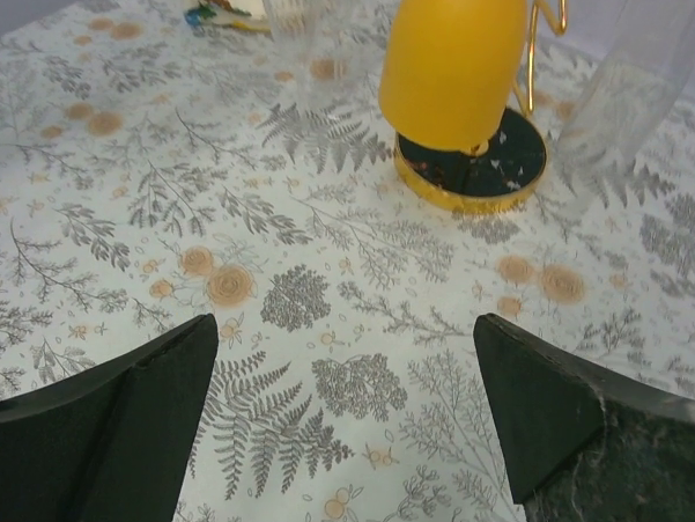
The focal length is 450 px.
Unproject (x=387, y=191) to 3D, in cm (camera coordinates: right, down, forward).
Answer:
(4.0, -6.8, 44.9)

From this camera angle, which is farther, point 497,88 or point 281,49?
point 281,49

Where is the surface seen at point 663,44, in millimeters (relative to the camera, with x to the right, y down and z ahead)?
(187, -128, 266)

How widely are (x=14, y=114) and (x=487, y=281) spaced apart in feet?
1.76

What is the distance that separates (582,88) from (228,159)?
42.7 centimetres

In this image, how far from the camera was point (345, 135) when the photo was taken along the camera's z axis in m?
0.49

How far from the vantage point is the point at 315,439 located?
1.054 ft

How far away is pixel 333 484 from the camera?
305 mm

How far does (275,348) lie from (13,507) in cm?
29.8

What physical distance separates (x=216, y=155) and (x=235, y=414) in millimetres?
270

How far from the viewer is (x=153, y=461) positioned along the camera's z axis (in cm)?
10.0

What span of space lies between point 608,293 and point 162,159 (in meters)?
0.45

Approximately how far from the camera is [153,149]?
476mm

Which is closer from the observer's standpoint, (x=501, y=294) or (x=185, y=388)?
(x=185, y=388)

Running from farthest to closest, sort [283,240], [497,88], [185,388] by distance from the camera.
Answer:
[283,240], [497,88], [185,388]

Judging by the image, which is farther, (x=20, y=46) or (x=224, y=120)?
(x=20, y=46)

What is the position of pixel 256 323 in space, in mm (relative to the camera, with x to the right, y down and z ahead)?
(-75, 51, 370)

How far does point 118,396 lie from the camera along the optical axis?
8.6cm

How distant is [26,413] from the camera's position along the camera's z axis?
7.0 centimetres

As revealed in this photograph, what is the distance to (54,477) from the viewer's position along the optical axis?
67 mm

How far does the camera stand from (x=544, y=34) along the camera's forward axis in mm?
609

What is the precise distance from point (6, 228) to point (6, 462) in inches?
17.87

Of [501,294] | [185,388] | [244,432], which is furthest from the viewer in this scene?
[501,294]
